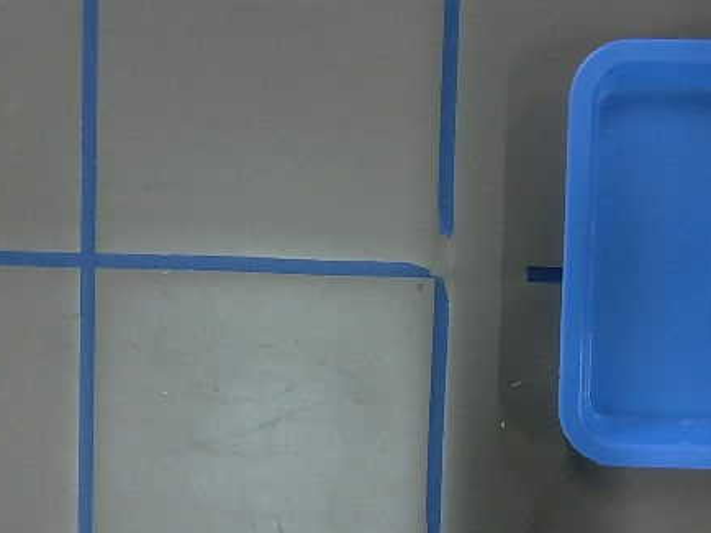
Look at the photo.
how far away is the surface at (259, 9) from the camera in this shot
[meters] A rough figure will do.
0.52 m.

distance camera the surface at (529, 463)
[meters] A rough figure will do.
0.50 m.

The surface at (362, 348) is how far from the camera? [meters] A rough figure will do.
0.51 m.

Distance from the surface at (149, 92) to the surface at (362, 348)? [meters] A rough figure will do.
0.22 m.

